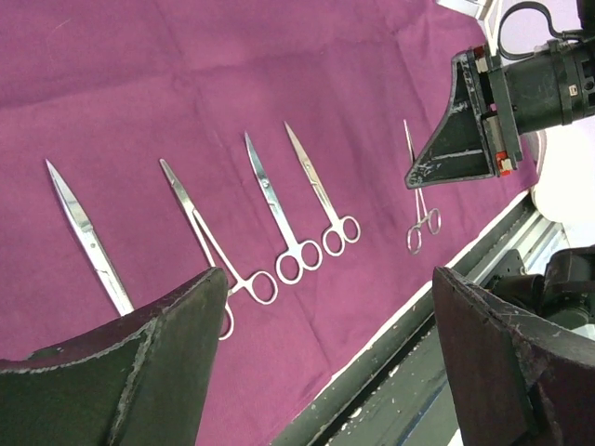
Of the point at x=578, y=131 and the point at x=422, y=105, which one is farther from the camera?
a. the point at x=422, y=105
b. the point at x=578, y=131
b.
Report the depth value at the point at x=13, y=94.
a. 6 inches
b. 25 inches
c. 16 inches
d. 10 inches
d.
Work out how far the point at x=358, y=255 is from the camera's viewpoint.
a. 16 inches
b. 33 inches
a.
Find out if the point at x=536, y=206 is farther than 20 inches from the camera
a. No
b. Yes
b.
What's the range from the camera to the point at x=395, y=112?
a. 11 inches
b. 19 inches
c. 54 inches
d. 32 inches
b.
